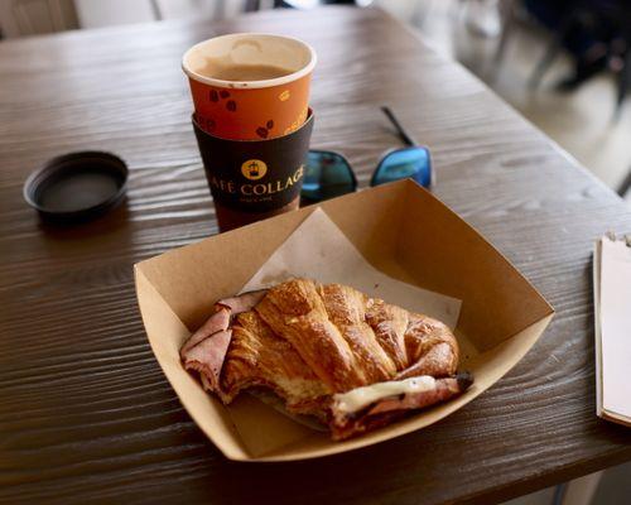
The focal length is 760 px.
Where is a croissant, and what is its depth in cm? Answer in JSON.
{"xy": [327, 355], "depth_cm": 45.0}
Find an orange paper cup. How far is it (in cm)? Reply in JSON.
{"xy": [250, 95], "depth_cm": 49.8}
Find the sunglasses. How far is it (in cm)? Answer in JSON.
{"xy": [388, 169], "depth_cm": 64.3}
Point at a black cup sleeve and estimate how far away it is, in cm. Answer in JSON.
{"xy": [255, 168], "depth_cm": 52.4}
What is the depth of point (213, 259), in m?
0.51
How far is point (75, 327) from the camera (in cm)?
52.7
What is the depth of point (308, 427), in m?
0.45
